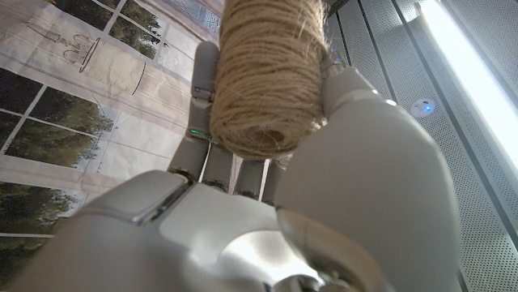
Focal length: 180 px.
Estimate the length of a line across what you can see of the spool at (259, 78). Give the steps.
Real span ≈ 5.8 cm
Edges: (216, 76), (322, 81)
Apparent span = √((322 - 216)² + (81 - 76)²) = 106 px
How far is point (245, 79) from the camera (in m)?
0.09
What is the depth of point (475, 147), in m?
0.87
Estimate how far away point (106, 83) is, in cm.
45.2
